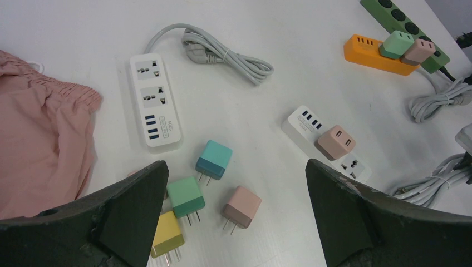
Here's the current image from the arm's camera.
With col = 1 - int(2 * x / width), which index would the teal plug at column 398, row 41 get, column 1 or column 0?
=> column 0
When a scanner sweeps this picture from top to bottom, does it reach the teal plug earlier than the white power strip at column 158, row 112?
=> yes
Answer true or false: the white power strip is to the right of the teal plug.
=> false
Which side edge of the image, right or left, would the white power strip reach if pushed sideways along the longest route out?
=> right
